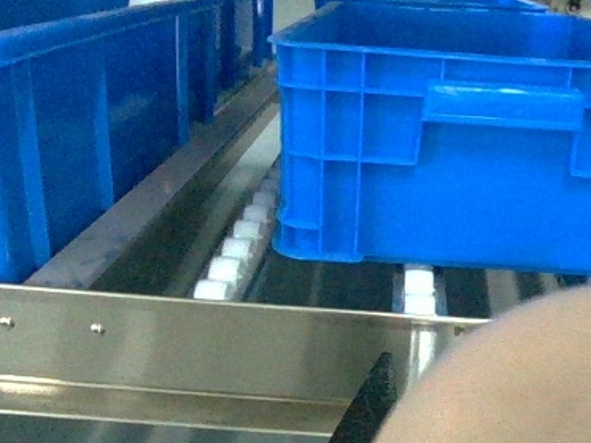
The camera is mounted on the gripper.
**Is pixel (410, 267) further away from the camera than pixel (143, 324)?**
yes

**I want to know how far pixel (277, 423) is from the camera. I need it in cm.**
42.2 centimeters

**I need to know if pixel (80, 140) is closer than 20 centimeters to the camera.**
no

**What's the camera depth reading for pixel (417, 162)? I need it in cm.**
45.5 centimeters

**Please estimate how far pixel (277, 423) lies from pixel (232, 321). I need it in cm.**
7.2 centimeters

